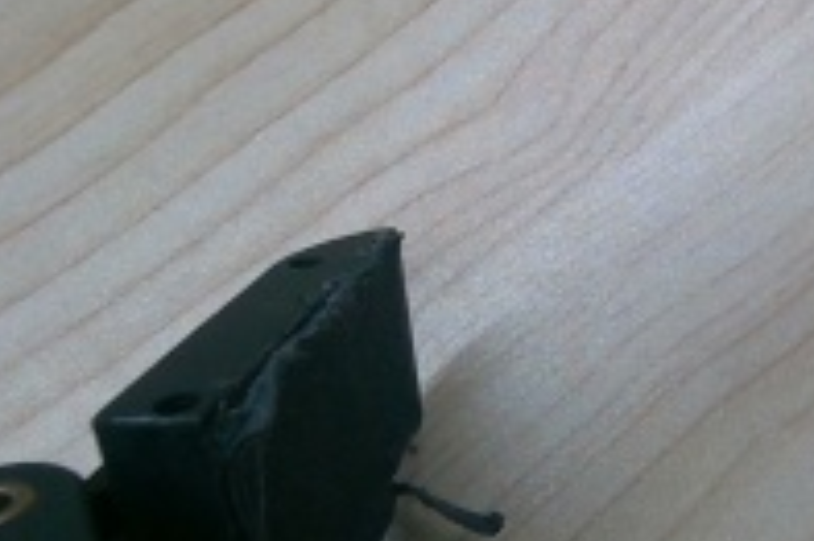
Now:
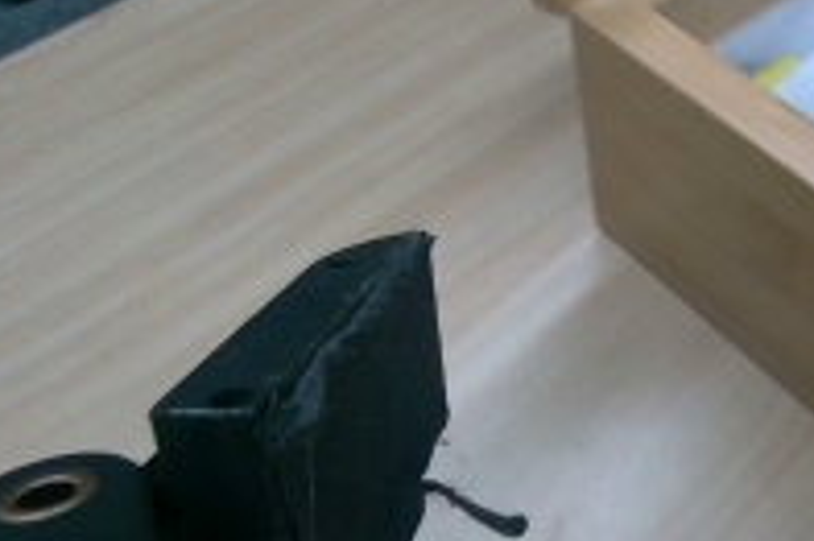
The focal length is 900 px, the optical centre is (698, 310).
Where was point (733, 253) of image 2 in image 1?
out of view
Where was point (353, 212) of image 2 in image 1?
out of view
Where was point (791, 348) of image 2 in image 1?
out of view
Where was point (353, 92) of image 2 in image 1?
out of view
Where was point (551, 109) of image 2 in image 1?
out of view
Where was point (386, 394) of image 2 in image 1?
on the gripper
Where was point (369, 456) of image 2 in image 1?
on the gripper
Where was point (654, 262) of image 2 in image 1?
out of view
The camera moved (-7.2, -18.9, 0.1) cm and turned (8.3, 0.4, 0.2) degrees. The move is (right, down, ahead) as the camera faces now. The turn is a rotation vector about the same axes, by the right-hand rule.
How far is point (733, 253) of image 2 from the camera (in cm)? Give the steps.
Match in image 1: out of view, so can't triangulate
Estimated depth ≈ 20.0 cm
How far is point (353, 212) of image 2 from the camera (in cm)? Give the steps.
Match in image 1: out of view, so can't triangulate
Estimated depth ≈ 25.2 cm
